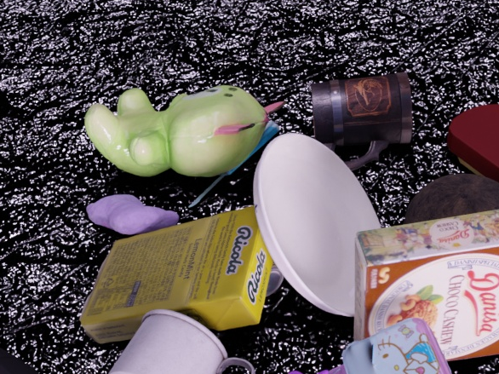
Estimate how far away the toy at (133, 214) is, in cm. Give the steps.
Edge pixels: (86, 207), (178, 219)
Real size parallel to the image plane ≈ 9.8 cm
Size in pixels = √((178 - 86)² + (219 - 207)²) = 93 px
Focal length ≈ 780 px
Depth = focal length × real size / size in pixels = 780 × 9.8 / 93 = 82.2 cm
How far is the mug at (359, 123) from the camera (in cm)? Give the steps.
Edge pixels: (313, 121), (412, 121)
Real size parallel to the image plane ≈ 11.3 cm
Size in pixels = 412 - 313 = 99 px
Depth = focal length × real size / size in pixels = 780 × 11.3 / 99 = 89.0 cm
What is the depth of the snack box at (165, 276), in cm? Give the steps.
Edge pixels: (84, 304), (273, 262)
Real size parallel to the image plane ≈ 18.1 cm
Size in pixels = √((273 - 84)² + (304 - 262)²) = 194 px
Depth = focal length × real size / size in pixels = 780 × 18.1 / 194 = 72.8 cm
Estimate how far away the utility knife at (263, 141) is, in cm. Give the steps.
Edge pixels: (275, 121), (192, 208)
Real size parallel to the image plane ≈ 13.8 cm
Size in pixels = √((275 - 192)² + (208 - 121)²) = 120 px
Depth = focal length × real size / size in pixels = 780 × 13.8 / 120 = 89.7 cm
